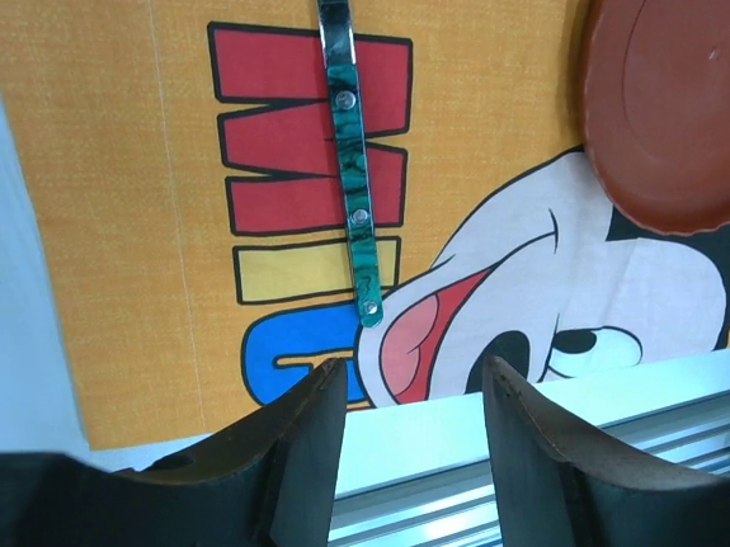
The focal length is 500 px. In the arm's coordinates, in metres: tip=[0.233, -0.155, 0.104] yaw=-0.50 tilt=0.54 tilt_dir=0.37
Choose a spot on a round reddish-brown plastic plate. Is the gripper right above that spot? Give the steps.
Round reddish-brown plastic plate: at (696, 89)
Where the gripper would land: (345, 267)
Error right in the image ~ 0.180 m
Error up in the image ~ 0.069 m
Image right, in the arm's axes = (cos(yaw), sin(yaw)) = (cos(-0.50), sin(-0.50)) = (0.878, -0.479)
Image up, in the arm's axes = (-sin(yaw), cos(yaw)) = (0.479, 0.878)
Move = error right * image right + error up * image up = 0.180 * (0.878, -0.479) + 0.069 * (0.479, 0.878) = (0.191, -0.026) m
Goal = tip + move = (0.233, -0.155) + (0.191, -0.026) = (0.424, -0.181) m
Length of the move = sqrt(0.191**2 + (-0.026)**2) = 0.193 m
Lined up (within 0.02 m)? 0.193 >= 0.02, so no
